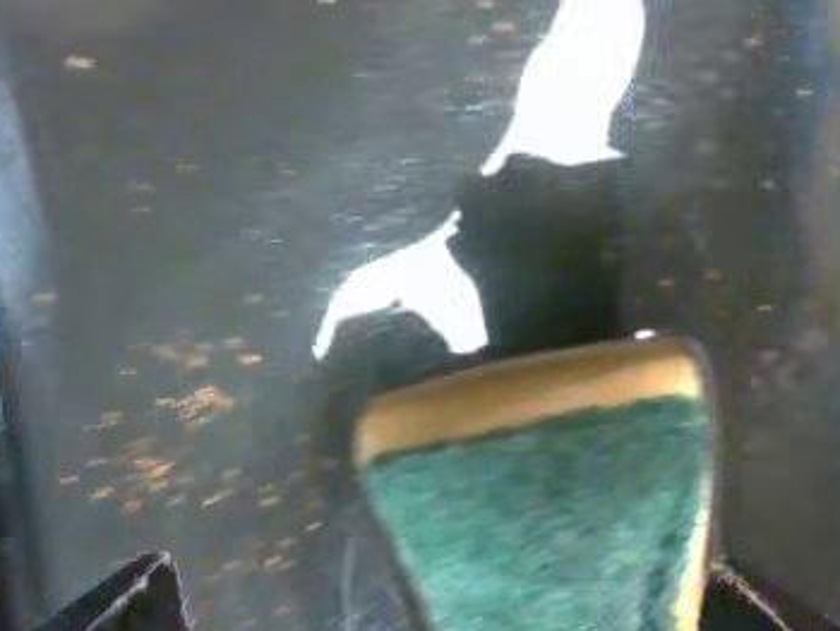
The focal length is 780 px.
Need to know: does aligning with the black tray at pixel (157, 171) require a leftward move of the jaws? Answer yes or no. yes
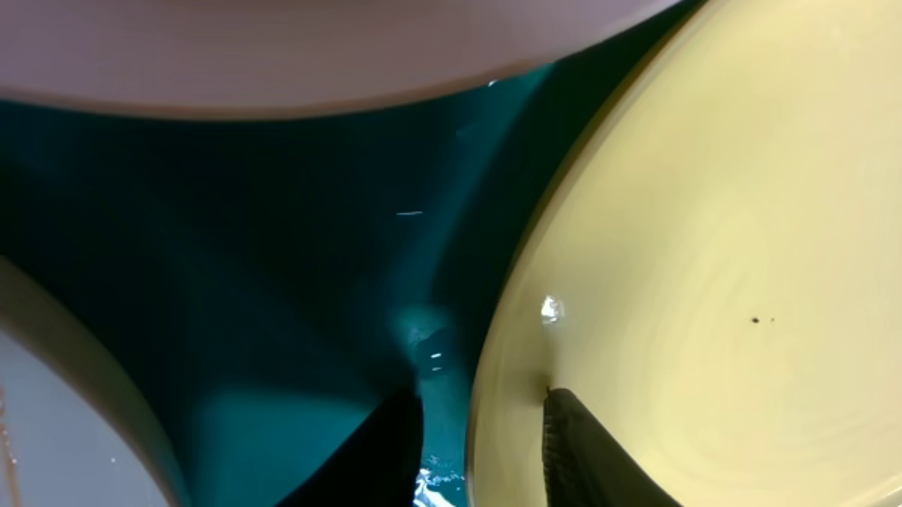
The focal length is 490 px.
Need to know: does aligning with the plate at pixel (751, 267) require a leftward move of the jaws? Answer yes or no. no
